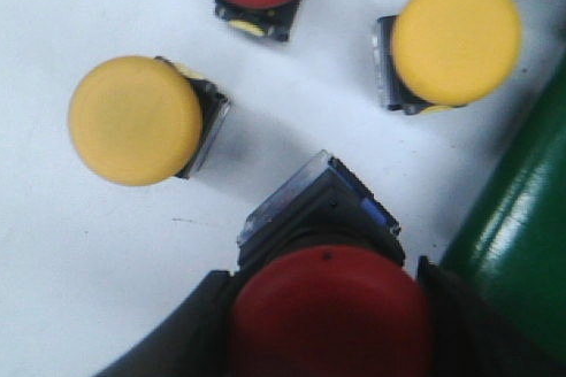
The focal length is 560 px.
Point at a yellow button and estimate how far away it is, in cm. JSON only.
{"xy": [135, 109], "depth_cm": 16.5}
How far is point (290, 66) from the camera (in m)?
0.239
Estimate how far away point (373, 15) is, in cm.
23.8
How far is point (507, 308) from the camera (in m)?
0.183
